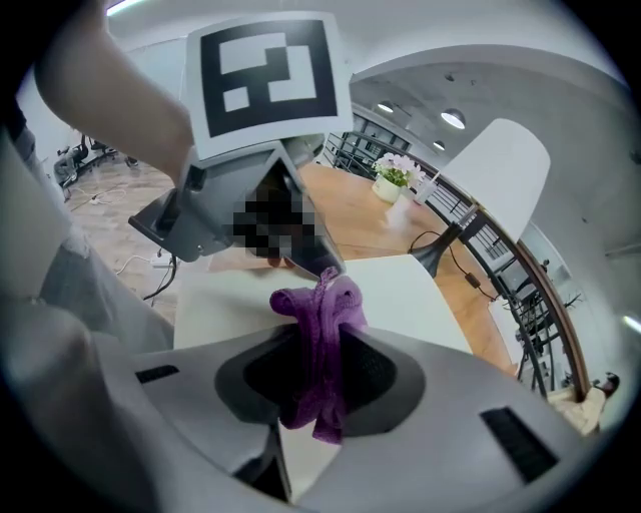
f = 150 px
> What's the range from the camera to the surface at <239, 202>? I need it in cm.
6.1
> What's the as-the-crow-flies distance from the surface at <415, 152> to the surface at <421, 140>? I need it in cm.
50.7
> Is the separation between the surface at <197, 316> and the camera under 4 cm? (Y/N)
N
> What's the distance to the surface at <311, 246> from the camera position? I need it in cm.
10.4
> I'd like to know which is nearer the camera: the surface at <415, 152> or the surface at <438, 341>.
surface at <438, 341>
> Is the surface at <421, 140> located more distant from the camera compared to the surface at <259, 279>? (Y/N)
Y
